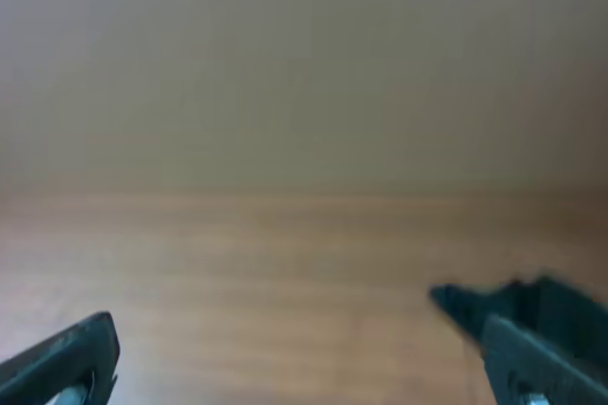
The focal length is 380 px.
Left or right: which way must the jaws travel to line up with the dark cloth at <593, 323>? Right.
From the fingertips, how far forward (along the gripper axis) is the dark cloth at <593, 323>? About 156 mm.
